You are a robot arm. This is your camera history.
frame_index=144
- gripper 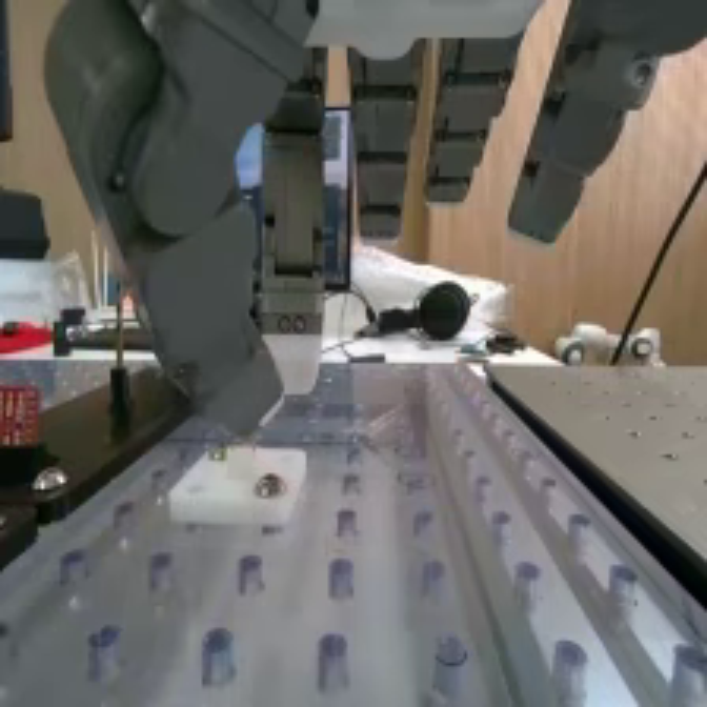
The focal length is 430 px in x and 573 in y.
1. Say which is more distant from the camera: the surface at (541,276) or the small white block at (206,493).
The surface at (541,276)
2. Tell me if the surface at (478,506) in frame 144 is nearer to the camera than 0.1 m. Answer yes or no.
No
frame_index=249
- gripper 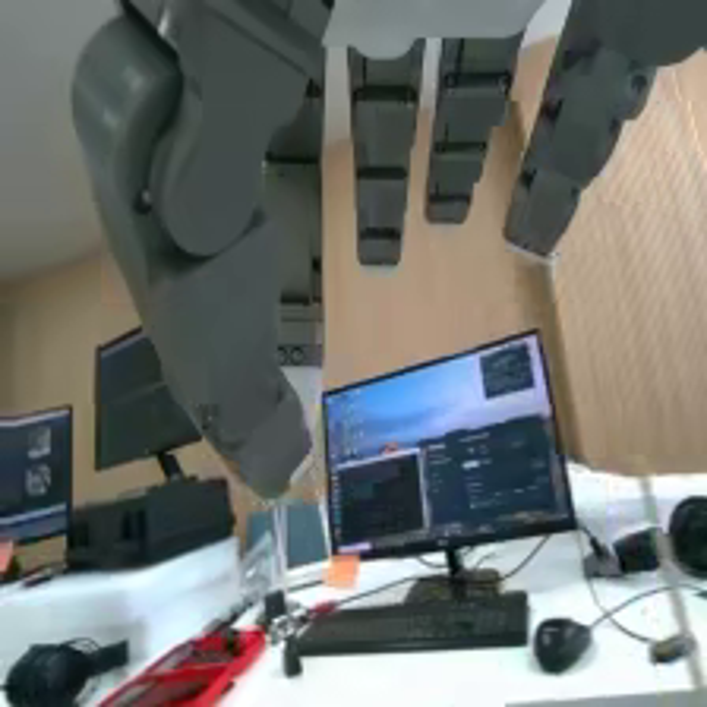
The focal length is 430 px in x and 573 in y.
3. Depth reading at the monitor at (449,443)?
0.969 m
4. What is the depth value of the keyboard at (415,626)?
0.781 m
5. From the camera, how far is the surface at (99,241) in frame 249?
3.631 m
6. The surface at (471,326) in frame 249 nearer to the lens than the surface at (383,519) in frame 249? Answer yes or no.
No
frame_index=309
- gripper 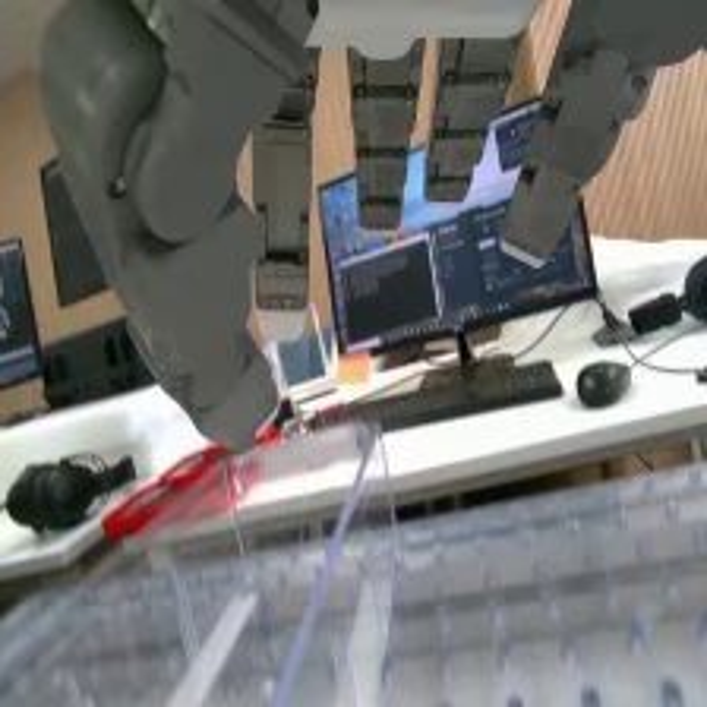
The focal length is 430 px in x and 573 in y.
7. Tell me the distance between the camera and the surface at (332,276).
0.991 m
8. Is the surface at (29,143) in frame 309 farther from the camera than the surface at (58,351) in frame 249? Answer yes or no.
No
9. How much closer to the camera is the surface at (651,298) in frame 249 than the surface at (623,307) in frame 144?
0.368 m
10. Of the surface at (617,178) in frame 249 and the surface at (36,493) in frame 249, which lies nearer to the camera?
The surface at (36,493) in frame 249
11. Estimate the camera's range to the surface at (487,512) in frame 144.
0.142 m
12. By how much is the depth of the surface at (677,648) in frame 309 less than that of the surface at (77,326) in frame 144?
0.861 m
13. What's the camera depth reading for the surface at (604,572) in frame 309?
0.194 m
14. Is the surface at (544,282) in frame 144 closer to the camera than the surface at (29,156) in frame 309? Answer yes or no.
Yes
